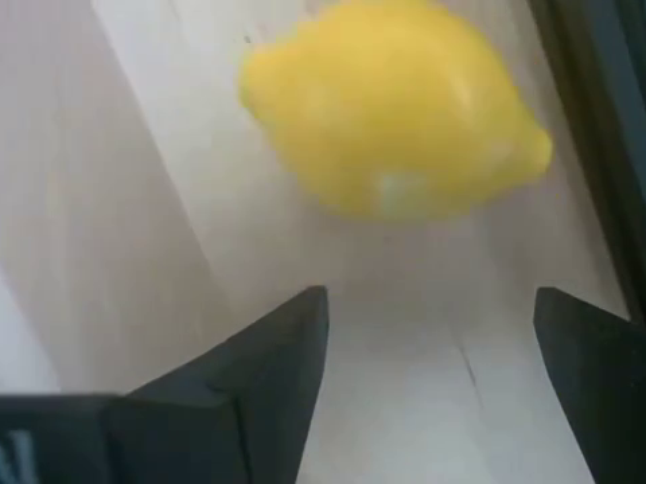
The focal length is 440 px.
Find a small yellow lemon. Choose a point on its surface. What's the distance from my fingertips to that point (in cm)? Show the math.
Where the fingertips would meet: at (425, 315), depth: about 10.9 cm
Small yellow lemon: at (381, 100), depth: about 8.4 cm
Ahead = object depth - fingertip depth = 8.4 - 10.9 = -2.5 cm
Right of the fingertips: about -1.1 cm
Down from the fingertips: about -4.5 cm
Distance = sqrt(ahead^2 + right^2 + down^2) = sqrt((-2.5)^2 + (-1.1)^2 + (-4.5)^2) = 5.3 cm
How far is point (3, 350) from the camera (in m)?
0.093
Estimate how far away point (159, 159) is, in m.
0.087
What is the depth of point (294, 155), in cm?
8.6
